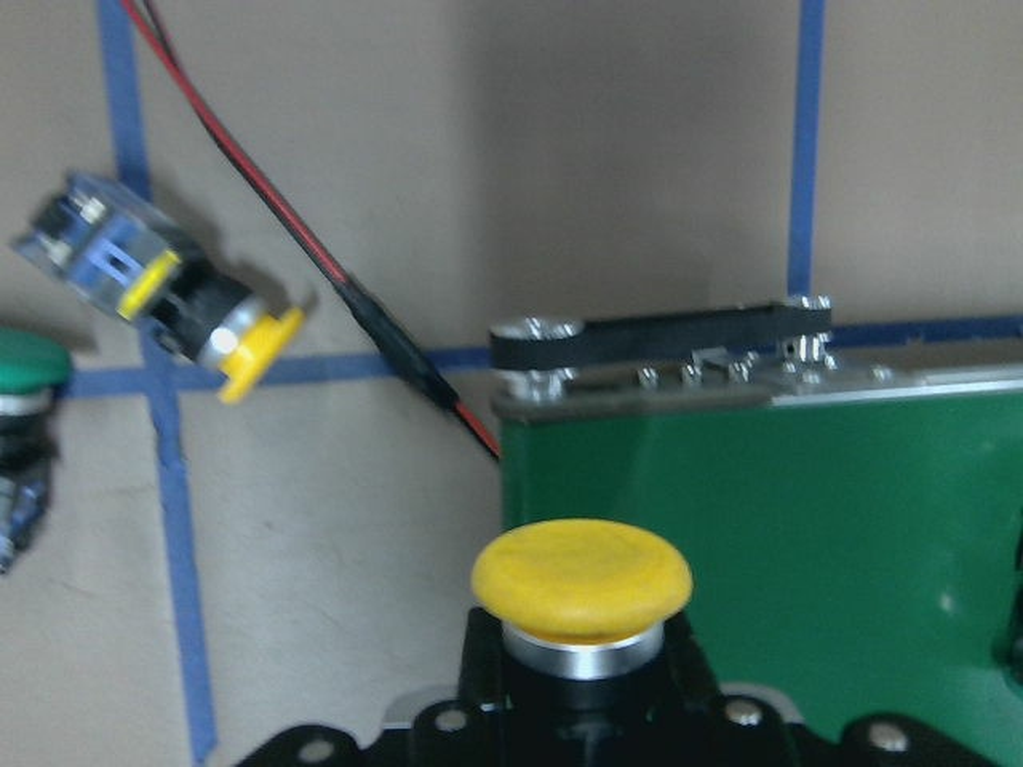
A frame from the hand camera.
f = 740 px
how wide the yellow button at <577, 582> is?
3.8 centimetres
